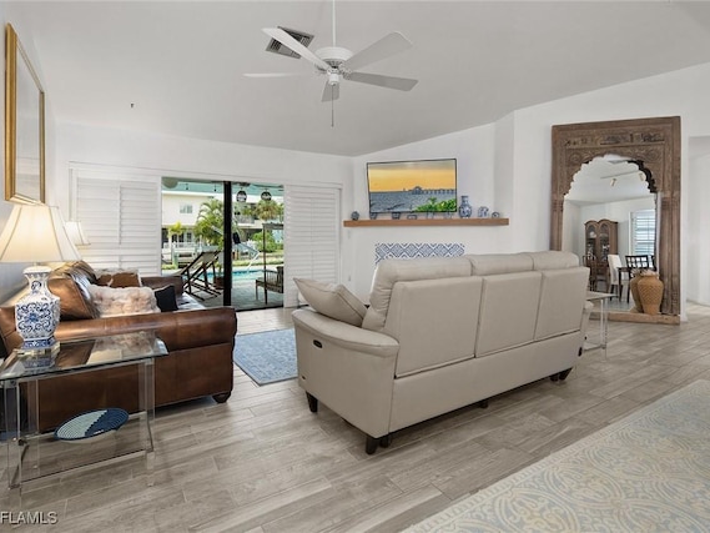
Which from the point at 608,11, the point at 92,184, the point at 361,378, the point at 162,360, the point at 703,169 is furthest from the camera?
the point at 703,169

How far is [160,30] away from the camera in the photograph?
3.08 meters

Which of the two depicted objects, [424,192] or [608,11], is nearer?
[608,11]

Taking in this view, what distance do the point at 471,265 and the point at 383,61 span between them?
2.62 metres

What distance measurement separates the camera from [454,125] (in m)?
5.78

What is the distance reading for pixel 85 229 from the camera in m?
4.95

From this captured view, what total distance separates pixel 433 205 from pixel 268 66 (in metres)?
3.30

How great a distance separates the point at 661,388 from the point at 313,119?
4.61 meters

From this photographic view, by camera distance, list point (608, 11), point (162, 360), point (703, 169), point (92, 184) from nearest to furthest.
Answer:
point (162, 360), point (608, 11), point (92, 184), point (703, 169)

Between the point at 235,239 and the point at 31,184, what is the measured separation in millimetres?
3162

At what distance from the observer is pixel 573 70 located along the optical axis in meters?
4.45

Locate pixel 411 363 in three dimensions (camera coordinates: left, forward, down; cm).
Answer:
(-30, 199, 51)

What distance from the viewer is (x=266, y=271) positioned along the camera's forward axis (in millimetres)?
6490

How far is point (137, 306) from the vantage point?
261 centimetres

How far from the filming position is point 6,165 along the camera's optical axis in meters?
2.36

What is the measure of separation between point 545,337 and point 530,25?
2856 millimetres

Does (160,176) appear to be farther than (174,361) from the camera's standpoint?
Yes

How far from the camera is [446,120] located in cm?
554

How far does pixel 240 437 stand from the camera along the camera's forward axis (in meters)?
2.22

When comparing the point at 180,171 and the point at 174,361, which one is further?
the point at 180,171

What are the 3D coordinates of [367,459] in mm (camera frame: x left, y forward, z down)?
(-67, 1954, 984)

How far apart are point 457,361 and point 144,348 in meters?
1.70

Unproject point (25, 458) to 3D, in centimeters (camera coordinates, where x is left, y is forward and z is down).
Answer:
(165, 200, 97)
